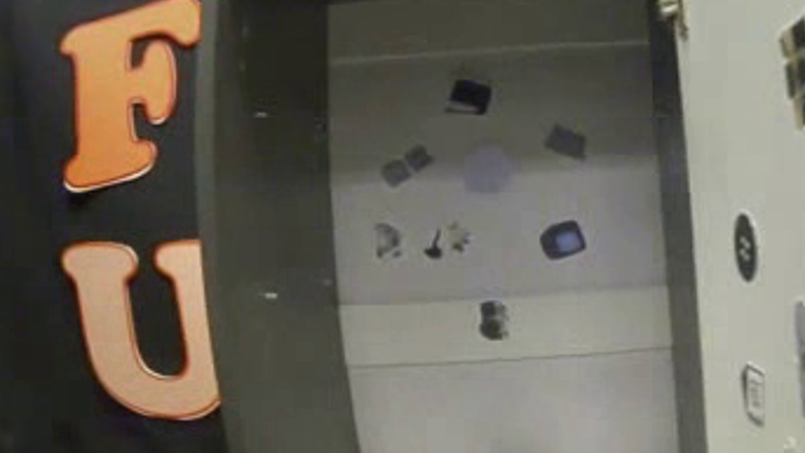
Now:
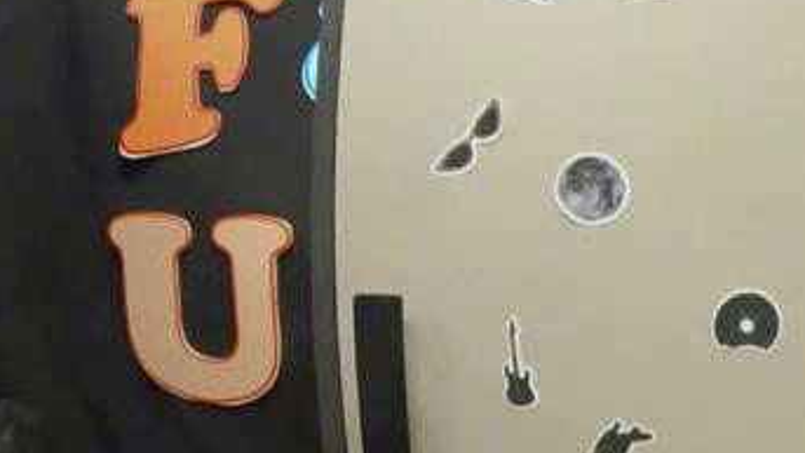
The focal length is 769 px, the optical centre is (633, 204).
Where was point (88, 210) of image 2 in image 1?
[42, 242]
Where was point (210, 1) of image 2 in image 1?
[137, 36]
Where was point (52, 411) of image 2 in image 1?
[28, 452]
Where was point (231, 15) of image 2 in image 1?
[158, 48]
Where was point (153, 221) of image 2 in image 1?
[102, 250]
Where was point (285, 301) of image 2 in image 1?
[227, 319]
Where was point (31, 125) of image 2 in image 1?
out of view
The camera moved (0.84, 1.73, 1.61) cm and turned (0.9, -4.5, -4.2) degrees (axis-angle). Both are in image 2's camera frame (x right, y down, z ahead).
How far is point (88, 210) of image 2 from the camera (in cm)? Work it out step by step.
Match in image 1: (42, 242)
Lens distortion: too large to triangulate
Depth ≈ 100.4 cm
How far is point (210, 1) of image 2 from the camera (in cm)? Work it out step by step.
Match in image 1: (137, 36)
Lens distortion: too large to triangulate
Depth ≈ 104.5 cm
